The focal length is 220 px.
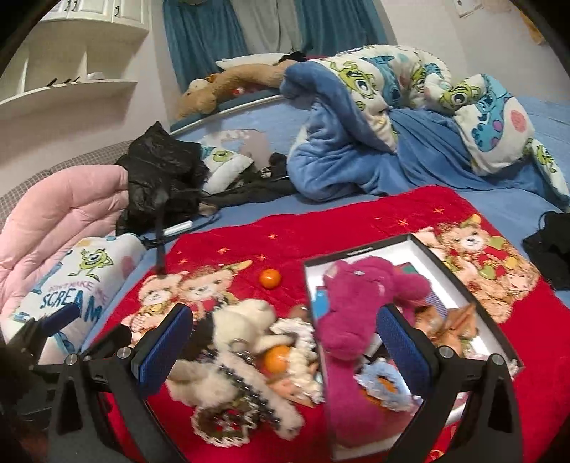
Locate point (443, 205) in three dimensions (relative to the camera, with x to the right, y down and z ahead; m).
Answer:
(0.423, -0.095, 0.465)

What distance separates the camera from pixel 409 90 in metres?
0.717

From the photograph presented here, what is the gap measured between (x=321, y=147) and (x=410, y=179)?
324 mm

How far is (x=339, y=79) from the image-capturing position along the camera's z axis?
21.40 inches

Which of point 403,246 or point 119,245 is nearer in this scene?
point 403,246

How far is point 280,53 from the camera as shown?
3.663ft

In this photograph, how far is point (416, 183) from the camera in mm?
607

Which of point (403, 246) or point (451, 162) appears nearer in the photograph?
point (403, 246)

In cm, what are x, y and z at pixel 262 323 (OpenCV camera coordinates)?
(-2.8, 10.8, 27.4)

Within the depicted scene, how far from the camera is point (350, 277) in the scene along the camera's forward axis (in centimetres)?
22.9

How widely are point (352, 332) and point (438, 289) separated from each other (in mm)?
212

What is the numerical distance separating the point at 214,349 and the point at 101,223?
96.1 centimetres

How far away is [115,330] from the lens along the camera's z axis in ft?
0.395

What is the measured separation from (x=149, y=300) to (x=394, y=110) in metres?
1.013

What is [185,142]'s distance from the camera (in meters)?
1.086

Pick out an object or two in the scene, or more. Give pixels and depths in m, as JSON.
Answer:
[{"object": "red teddy-bear blanket", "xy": [320, 224], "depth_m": 0.559}, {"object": "white plush", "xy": [242, 324], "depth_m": 0.241}, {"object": "magenta plush toy", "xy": [360, 310], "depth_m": 0.184}, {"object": "black-rimmed white box", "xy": [420, 248], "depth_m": 0.328}, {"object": "orange", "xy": [277, 358], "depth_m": 0.238}]

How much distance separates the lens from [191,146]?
3.592 ft

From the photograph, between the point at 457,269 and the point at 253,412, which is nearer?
the point at 253,412
